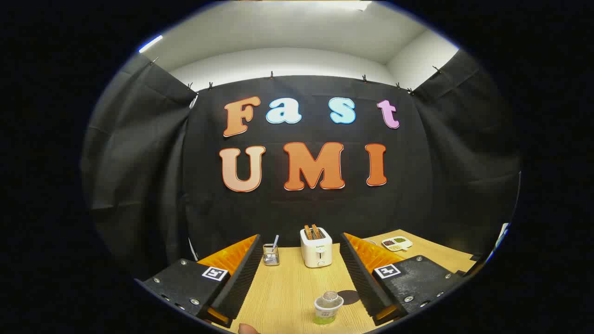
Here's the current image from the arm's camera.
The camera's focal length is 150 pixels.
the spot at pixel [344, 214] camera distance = 33.7 inches
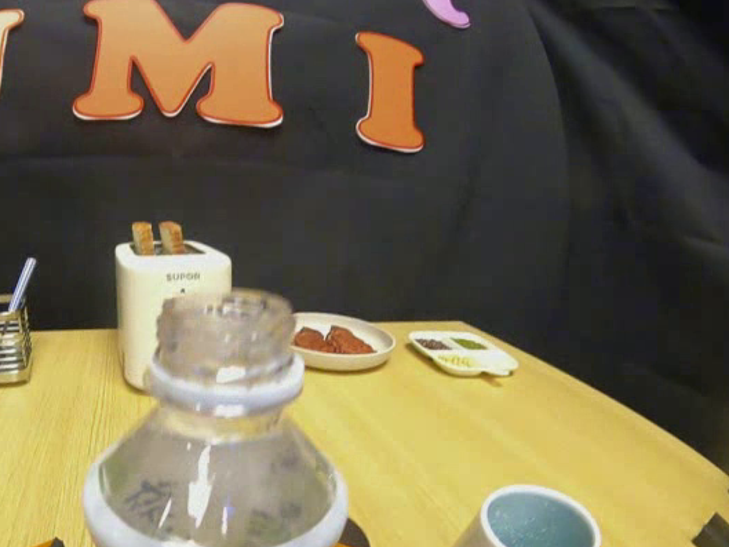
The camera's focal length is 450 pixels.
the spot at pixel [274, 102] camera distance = 30.1 inches
